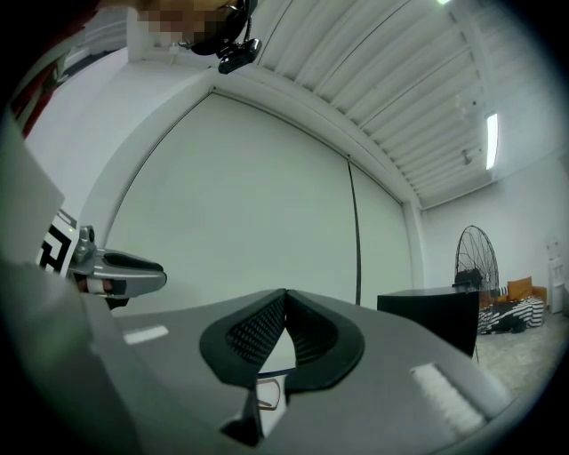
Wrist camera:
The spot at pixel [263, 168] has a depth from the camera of 893 mm.
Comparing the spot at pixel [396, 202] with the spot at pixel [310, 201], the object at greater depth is the spot at pixel [396, 202].
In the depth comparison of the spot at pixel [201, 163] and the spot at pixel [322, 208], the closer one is the spot at pixel [201, 163].
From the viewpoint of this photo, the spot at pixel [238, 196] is 755 mm away.
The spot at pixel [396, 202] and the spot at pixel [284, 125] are 2290 mm apart.
